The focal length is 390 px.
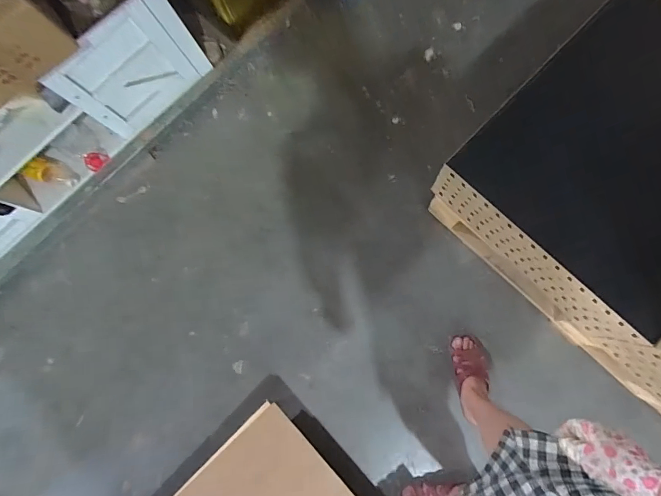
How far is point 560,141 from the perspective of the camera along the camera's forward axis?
0.81m

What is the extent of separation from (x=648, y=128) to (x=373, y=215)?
2.140ft

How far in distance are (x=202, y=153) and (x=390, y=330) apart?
770 mm

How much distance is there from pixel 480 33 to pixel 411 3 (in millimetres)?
225

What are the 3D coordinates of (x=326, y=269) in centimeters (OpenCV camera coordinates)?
(-0.8, 6.5, 113.6)

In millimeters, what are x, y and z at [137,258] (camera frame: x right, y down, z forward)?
(-572, 34, 1207)

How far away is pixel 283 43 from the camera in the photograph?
3.974 feet

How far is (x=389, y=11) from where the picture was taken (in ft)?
3.90

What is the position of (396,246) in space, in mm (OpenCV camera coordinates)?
(192, -4, 1111)

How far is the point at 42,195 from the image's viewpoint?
1121mm

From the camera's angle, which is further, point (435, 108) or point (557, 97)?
point (435, 108)

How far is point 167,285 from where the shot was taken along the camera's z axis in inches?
47.63

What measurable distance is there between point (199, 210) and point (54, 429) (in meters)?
0.76

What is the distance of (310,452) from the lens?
1009 millimetres

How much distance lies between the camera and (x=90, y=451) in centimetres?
115.8

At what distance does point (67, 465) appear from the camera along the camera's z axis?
1201mm

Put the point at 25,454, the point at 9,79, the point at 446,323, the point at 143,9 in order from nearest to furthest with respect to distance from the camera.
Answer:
the point at 9,79, the point at 143,9, the point at 446,323, the point at 25,454

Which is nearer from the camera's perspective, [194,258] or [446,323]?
[446,323]

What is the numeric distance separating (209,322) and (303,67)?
814 mm

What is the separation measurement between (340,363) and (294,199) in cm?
50.0

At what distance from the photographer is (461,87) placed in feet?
3.76

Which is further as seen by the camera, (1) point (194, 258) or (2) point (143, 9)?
(1) point (194, 258)

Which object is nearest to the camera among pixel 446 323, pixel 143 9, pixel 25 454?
pixel 143 9
